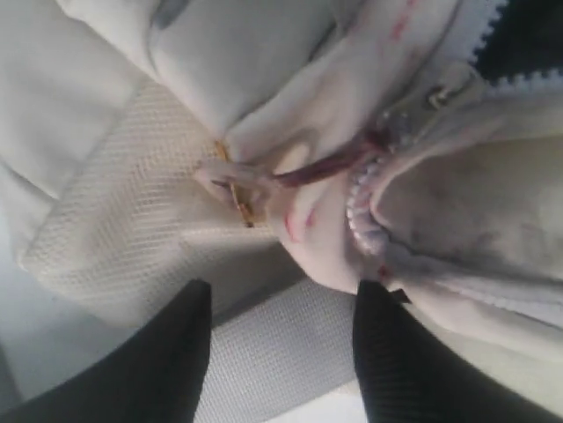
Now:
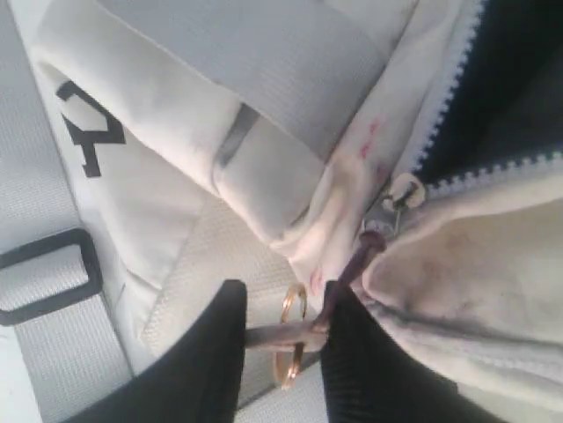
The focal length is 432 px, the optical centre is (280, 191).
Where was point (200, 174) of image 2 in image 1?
[130, 36]
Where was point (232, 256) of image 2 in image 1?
[164, 165]
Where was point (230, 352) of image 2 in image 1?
on the gripper
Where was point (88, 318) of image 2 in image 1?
out of view
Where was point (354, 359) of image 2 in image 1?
on the gripper
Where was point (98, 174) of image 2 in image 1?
out of view
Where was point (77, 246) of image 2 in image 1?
out of view
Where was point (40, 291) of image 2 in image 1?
out of view
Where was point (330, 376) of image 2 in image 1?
on the gripper
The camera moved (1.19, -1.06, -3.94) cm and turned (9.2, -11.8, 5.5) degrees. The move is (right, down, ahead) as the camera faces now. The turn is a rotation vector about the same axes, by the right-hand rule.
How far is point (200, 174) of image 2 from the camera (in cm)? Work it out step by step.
Match in image 1: (130, 36)
Lens distortion: small
With the camera's turn undone = (130, 36) rotated by (-9.2, 11.8, -5.5) degrees = (219, 126)
Shift in y = 126 − 174 = -48 px
Pixels from centre = 126 − 191 = -65 px
Depth = (focal length × move down − pixels from centre × move ahead) / shift = (432 × (-1.06) − (-65) × (-3.94)) / (-48) = (-457.92 − 256.1) / (-48) = -714.02 / (-48) = 14.9 cm
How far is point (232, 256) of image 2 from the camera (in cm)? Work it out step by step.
Match in image 1: (164, 165)
Lens distortion: small
With the camera's turn undone = (164, 165) rotated by (-9.2, 11.8, -5.5) degrees = (257, 241)
Shift in x = 257 − 232 = 25 px
Pixels from centre = 257 − 280 = -23 px
Depth = (focal length × move right − pixels from centre × move ahead) / shift = (432 × 1.19 − (-23) × (-3.94)) / 25 = (514.08 − 90.62) / 25 = 423.46 / 25 = 16.9 cm
